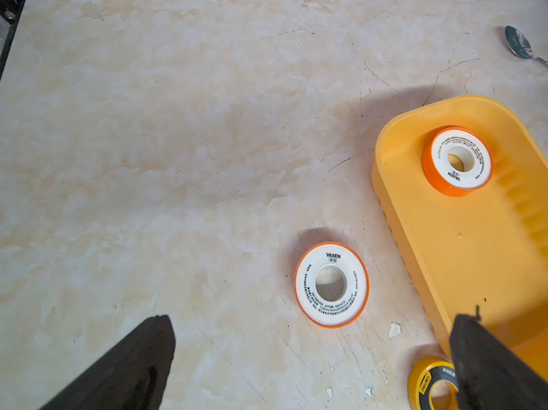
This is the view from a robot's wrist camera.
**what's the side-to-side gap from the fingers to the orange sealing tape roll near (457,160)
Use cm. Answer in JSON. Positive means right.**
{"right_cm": 17.8}

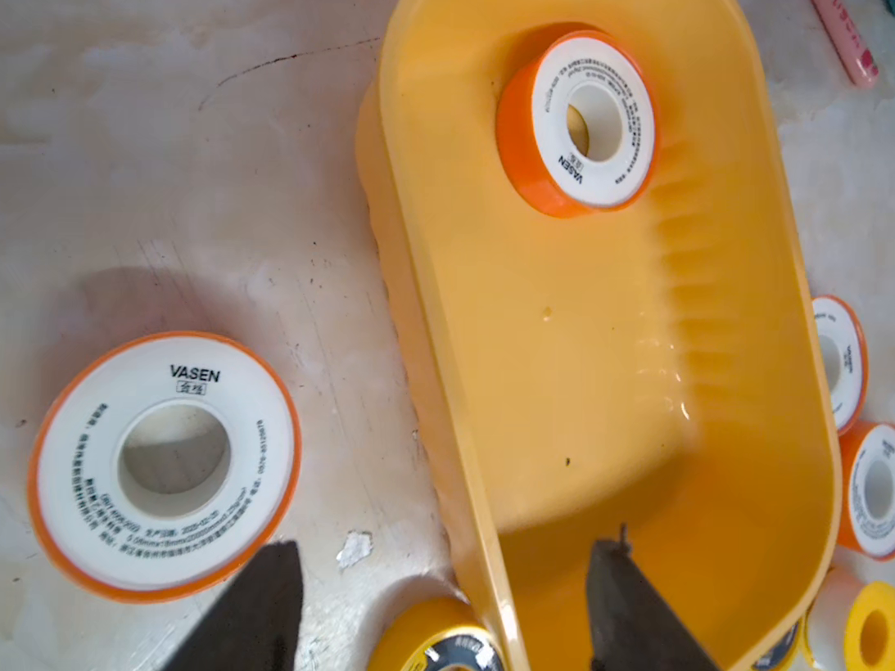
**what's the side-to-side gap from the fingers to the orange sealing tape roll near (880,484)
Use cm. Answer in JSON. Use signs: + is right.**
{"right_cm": 25.5}

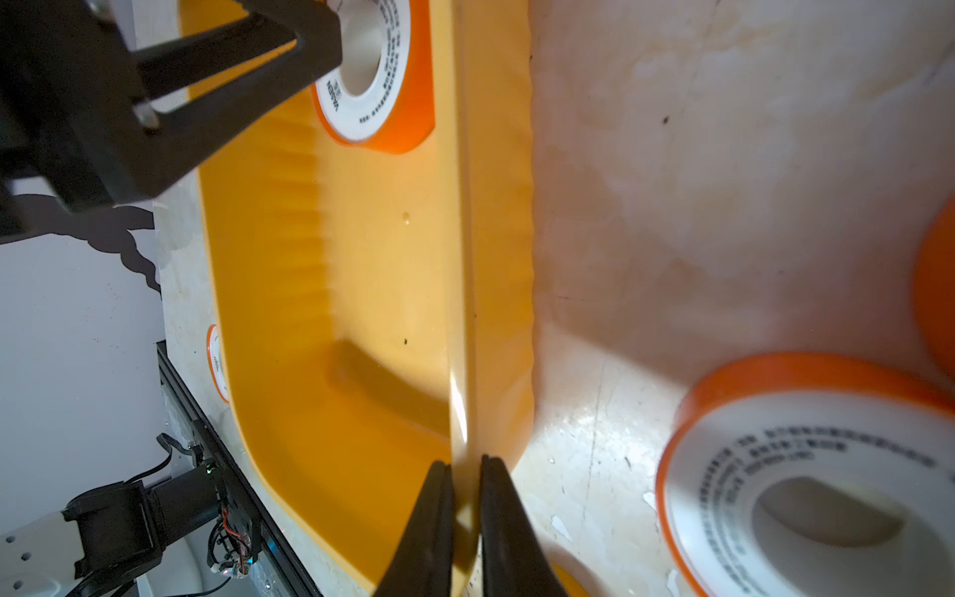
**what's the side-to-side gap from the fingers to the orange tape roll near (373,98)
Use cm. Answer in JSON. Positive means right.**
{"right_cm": -4.0}

